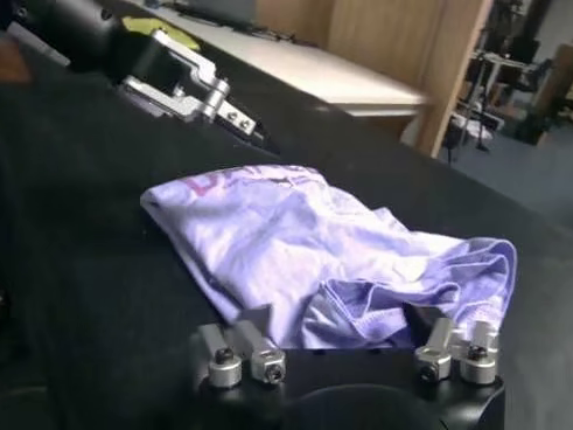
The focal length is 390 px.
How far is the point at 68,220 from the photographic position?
340mm

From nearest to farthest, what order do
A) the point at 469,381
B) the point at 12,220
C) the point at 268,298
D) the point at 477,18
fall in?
the point at 469,381, the point at 268,298, the point at 12,220, the point at 477,18

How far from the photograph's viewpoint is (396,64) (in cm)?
160.4

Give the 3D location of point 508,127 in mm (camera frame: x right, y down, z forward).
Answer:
(2878, -1128, 4758)

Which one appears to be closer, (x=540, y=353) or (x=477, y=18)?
(x=540, y=353)

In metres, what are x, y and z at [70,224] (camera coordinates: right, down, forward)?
(-0.179, 0.009, 0.335)

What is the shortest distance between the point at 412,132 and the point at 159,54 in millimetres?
1201

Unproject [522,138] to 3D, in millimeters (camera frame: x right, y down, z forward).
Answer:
(2999, -973, 4643)

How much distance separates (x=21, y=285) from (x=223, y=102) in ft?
0.654

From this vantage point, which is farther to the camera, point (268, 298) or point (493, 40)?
point (493, 40)

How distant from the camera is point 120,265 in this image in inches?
11.87

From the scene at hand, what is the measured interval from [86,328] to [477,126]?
468.2 cm

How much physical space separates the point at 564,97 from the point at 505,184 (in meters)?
4.990

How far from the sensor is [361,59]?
1.701m

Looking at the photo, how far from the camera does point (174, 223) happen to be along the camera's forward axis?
31.0 centimetres

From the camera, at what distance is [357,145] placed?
646mm

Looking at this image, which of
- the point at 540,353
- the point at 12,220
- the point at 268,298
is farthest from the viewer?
the point at 12,220

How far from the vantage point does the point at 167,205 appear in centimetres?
32.0

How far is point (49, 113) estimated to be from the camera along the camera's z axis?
0.524 m

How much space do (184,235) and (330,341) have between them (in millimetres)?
137

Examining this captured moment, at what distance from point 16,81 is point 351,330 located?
0.626 metres

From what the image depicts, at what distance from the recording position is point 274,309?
257mm

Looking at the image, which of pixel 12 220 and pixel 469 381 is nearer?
pixel 469 381
